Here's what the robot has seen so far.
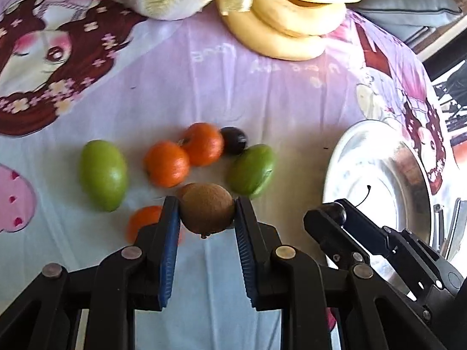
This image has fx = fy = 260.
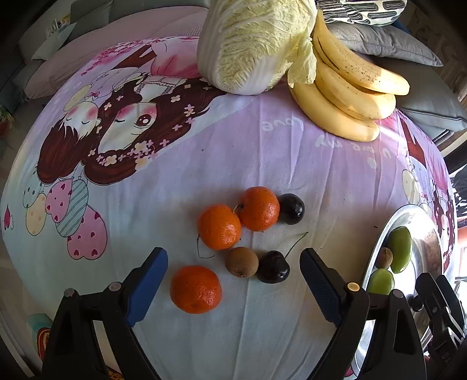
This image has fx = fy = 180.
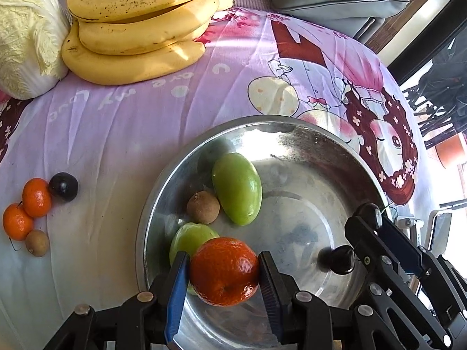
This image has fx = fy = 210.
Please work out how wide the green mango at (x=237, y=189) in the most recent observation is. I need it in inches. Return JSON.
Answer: {"value_in": 1.4}
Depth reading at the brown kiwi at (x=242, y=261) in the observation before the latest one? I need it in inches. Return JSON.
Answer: {"value_in": 5.2}
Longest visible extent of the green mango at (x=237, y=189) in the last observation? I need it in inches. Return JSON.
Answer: {"value_in": 2.2}
